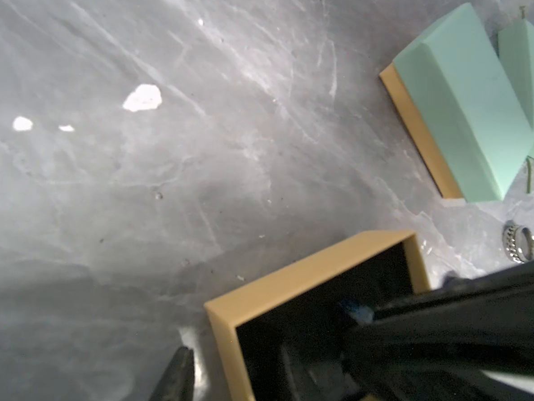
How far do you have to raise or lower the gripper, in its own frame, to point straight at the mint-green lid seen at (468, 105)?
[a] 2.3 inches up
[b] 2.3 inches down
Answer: a
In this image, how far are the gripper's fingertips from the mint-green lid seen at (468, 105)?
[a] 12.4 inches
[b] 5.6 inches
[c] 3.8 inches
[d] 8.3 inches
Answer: b
